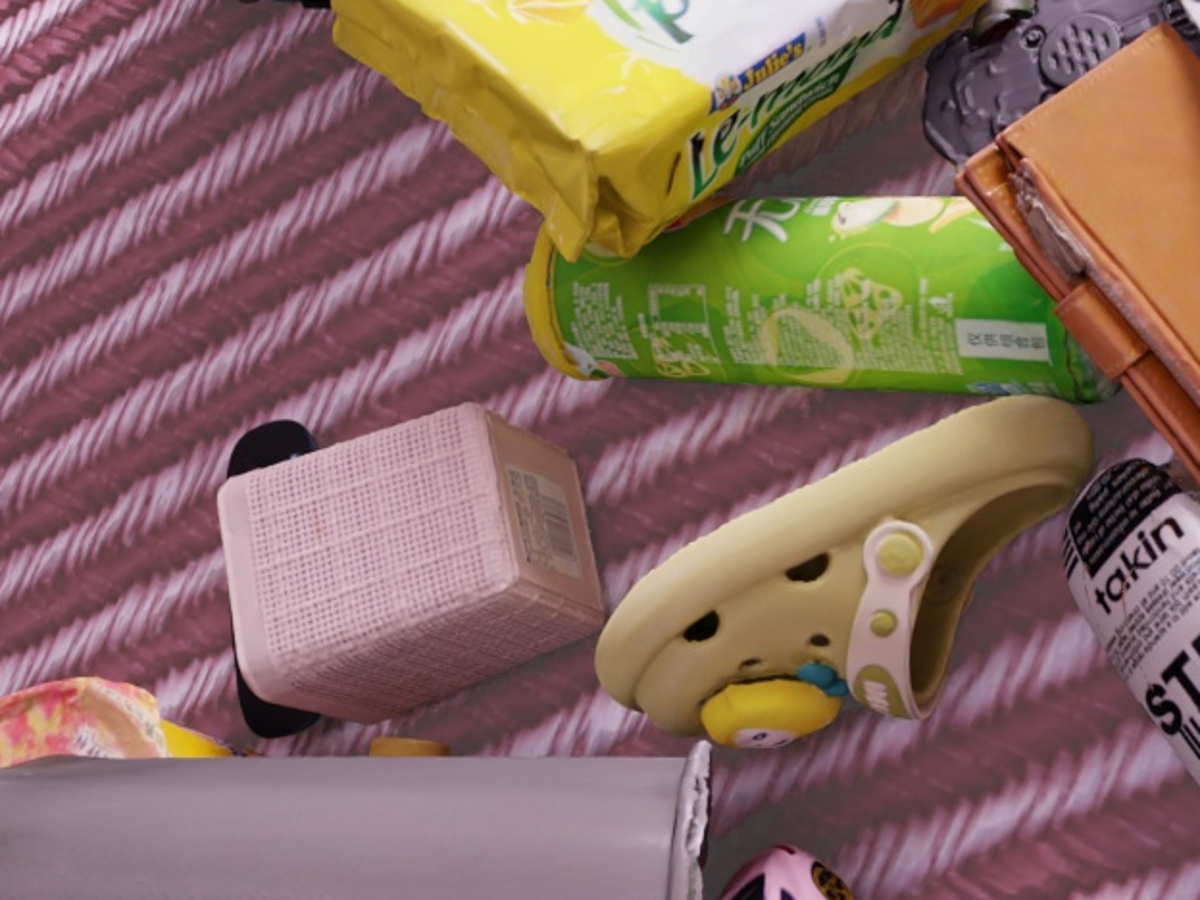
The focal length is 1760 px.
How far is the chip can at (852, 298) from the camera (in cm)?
62.9
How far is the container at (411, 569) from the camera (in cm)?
66.9
